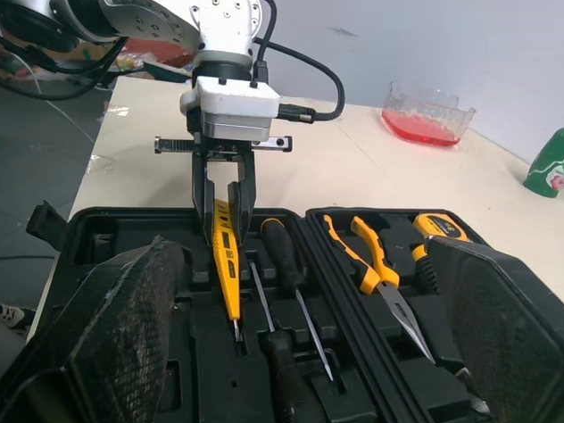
Find the distance between the surface at x=212, y=84 and the camera. I need it in cm. Roughly is fine. 21
Find the distance between the surface at x=383, y=292 and the camera. I need it in cm. Roughly is fine. 27
Find the distance between the surface at x=87, y=333 and the camera. I need it in cm. Roughly is fine. 5
Find the distance between the surface at x=134, y=20 and the camera. I need it in cm. Roughly is fine. 27
Find the distance between the surface at x=344, y=340 and the camera. I need it in cm. Roughly is fine. 23
Find the distance between the surface at x=370, y=294 and the camera. I need it in cm. Roughly is fine. 28
Camera distance of the surface at x=388, y=310? I need it in cm. Roughly is fine. 26
Could you work out the distance between the surface at x=388, y=310 and the surface at x=344, y=340? I need it in cm. Roughly is fine. 5
